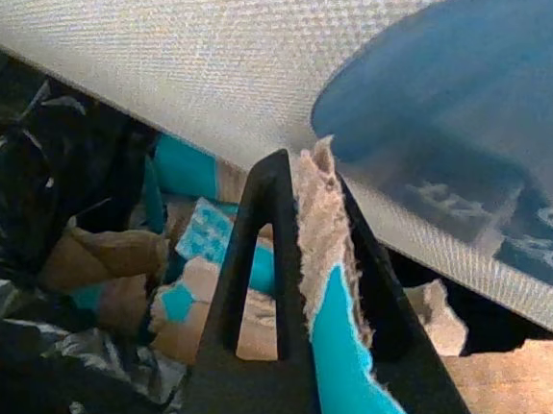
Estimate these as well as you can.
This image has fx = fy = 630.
> Is the black bin liner located at 27,310 nearer the camera than pixel 485,383 is? (yes/no)
No.
> How far away does pixel 89,346 sit from the point where this was shot? A rough figure will do. Reply in plain English.
Estimated at 23 cm.
> Which is the more distant of pixel 185,319 and pixel 10,239? Reply in plain English.
Pixel 185,319 is more distant.
